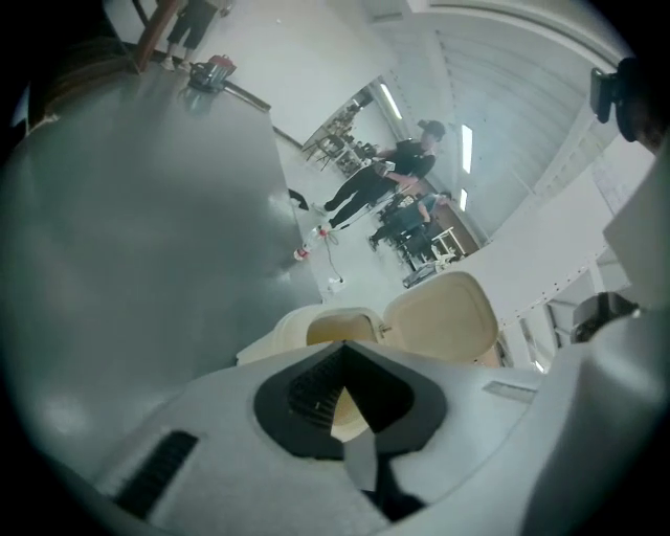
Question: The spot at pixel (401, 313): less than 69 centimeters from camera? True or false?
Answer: true

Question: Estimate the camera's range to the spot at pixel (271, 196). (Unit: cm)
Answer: 95.5 centimeters

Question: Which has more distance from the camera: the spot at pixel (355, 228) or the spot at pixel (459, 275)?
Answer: the spot at pixel (355, 228)

